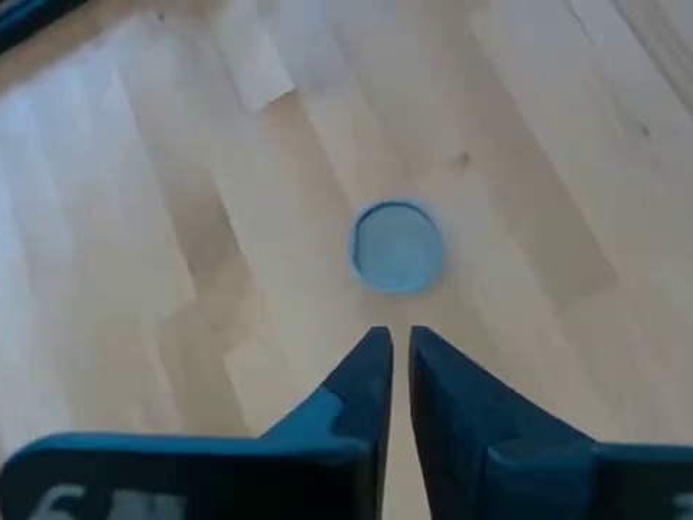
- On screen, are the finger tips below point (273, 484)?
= No.
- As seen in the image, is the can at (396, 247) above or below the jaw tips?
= Above.
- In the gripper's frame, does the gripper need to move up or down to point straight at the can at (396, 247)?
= down
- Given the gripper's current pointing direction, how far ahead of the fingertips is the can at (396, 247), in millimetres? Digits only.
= 231
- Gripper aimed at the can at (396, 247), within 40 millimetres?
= No.
